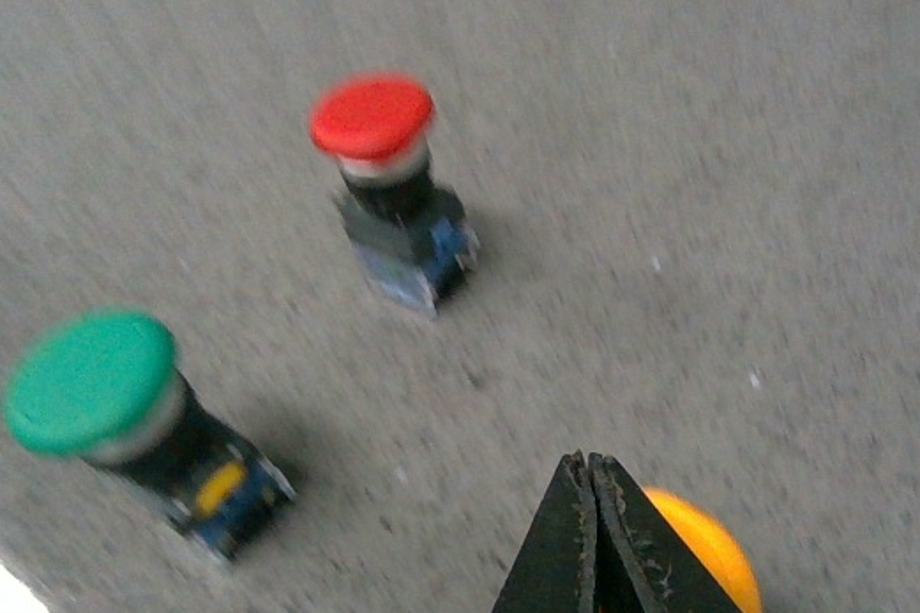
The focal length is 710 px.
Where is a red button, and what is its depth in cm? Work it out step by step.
Pixel: (373, 115)
Opposite edges: (311, 117), (429, 117)
Apparent span = 429 - 311 = 118 px
Actual span ≈ 3.5 cm
Depth = focal length · actual span / apparent span = 710 · 3.5 / 118 = 21.1 cm
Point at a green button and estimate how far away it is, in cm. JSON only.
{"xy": [94, 373], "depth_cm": 15.8}
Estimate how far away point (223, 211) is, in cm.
30.7
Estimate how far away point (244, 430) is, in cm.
23.5
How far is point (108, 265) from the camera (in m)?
0.292
